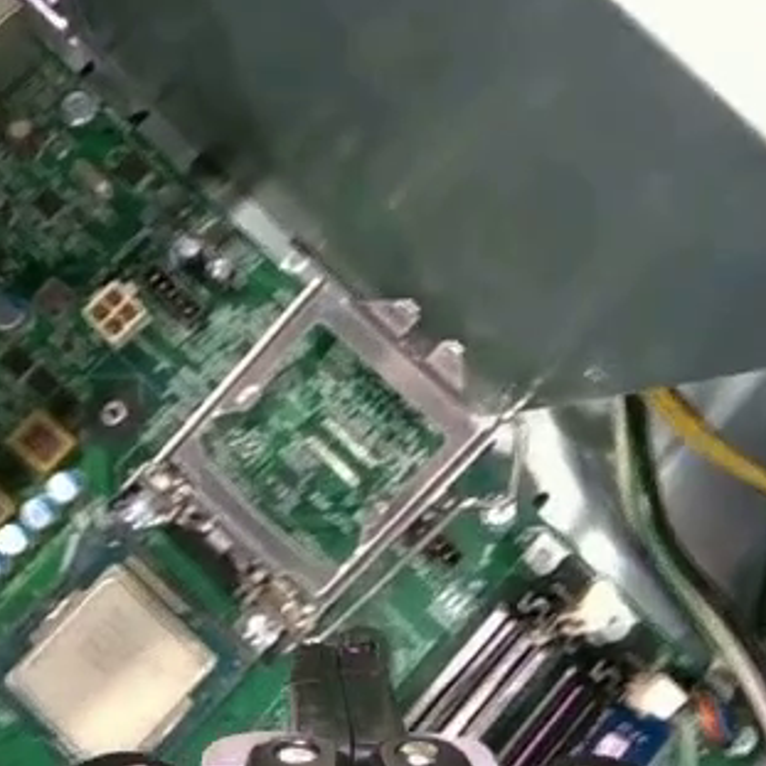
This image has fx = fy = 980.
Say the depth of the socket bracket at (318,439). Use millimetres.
Roughly 219mm from the viewpoint.
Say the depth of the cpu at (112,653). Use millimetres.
Roughly 201mm from the viewpoint.
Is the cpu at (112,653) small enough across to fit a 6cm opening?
yes
